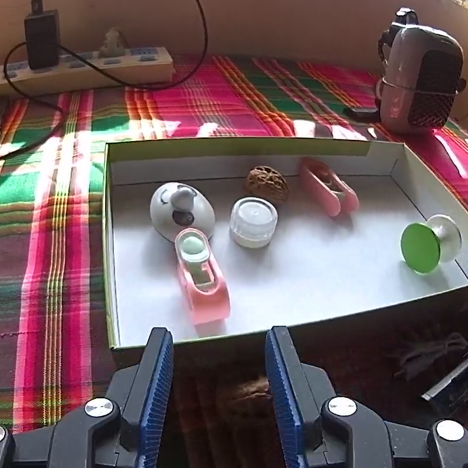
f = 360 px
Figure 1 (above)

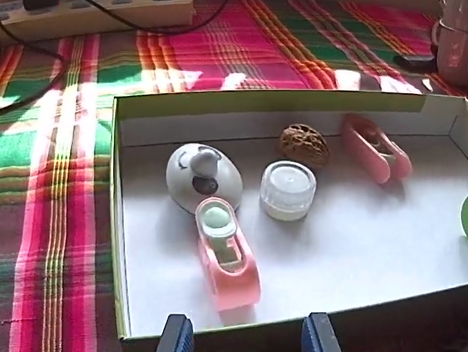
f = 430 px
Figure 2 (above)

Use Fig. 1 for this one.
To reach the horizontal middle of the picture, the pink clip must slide left.
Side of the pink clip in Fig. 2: right.
